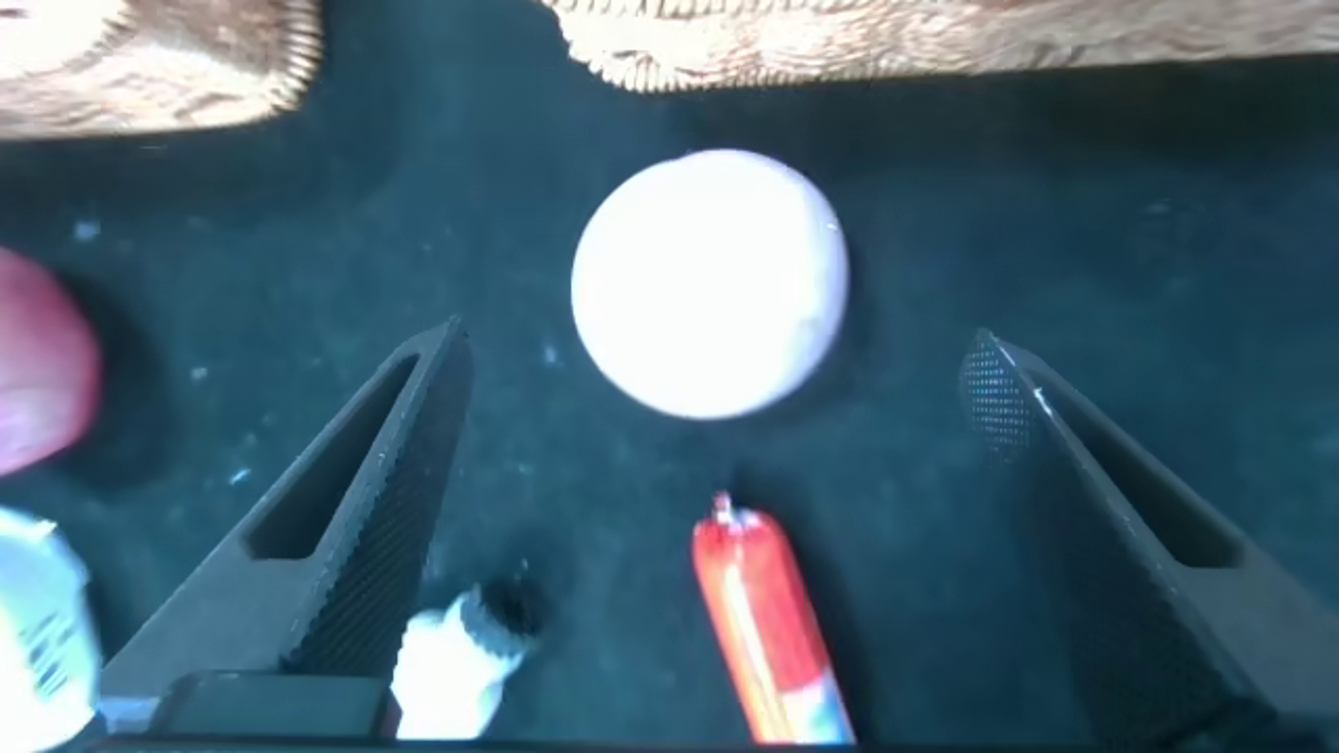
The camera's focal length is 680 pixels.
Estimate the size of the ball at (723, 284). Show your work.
True size ≈ 6.6 cm
Edge pixels: (572, 284), (848, 284)
Size in the image = 848 − 572 = 276 px
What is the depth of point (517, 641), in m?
0.20
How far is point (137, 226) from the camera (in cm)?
21.2
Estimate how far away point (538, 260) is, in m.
0.20
